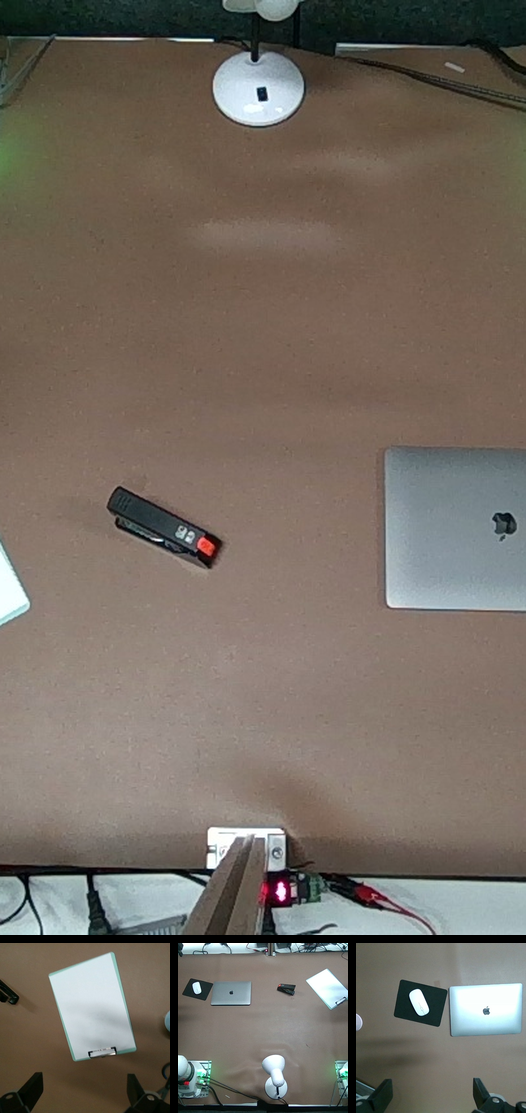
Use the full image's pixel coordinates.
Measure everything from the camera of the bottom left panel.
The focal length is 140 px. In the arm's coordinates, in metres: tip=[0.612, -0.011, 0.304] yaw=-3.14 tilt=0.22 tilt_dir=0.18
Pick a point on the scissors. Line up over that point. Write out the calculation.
Scissors: pixel (169, 1082)
Spot straight below the gripper: (112, 1028)
Offset right in the picture ≈ 0.180 m
Offset up in the picture ≈ -0.167 m
Picture right, in the arm's axes = (cos(yaw), sin(yaw)) = (cos(-3.14), sin(-3.14)) = (-1.000, -0.002)
Picture up, in the arm's axes = (-sin(yaw), cos(yaw)) = (0.002, -1.000)
Move = offset right × picture right + offset up × picture up = 0.180 × (-1.000, -0.002) + (-0.167) × (0.002, -1.000) = (-0.180, 0.167) m
Target = tip + move = (0.612, -0.011) + (-0.180, 0.167) = (0.432, 0.156) m
Length of the move = √((-0.180)² + 0.167²) = 0.246 m
Lined up before the move (within 0.02 m)? 0.246 ≥ 0.02, so no
